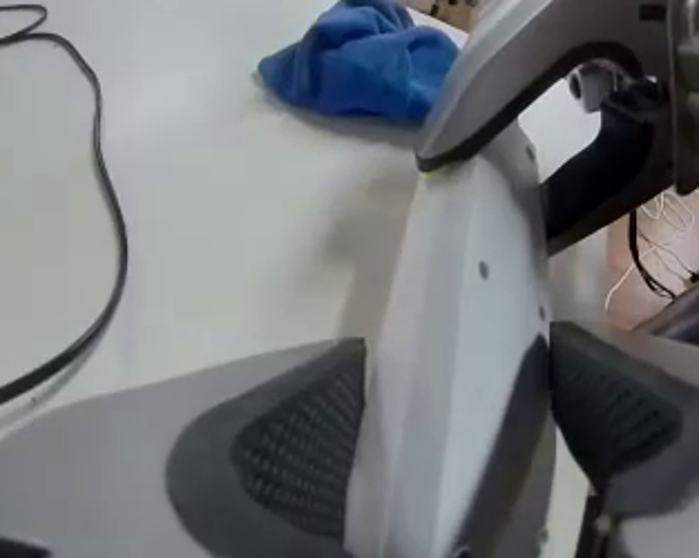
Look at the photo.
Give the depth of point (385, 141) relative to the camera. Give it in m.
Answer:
About 0.192 meters.
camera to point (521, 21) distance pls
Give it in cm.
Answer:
That's 7.4 centimeters.
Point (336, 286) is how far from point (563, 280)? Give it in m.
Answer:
roughly 0.113 meters
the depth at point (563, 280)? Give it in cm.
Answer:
It's 15.4 centimeters away.
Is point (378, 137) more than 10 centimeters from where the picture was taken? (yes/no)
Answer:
Yes
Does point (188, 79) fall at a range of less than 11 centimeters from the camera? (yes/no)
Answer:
No
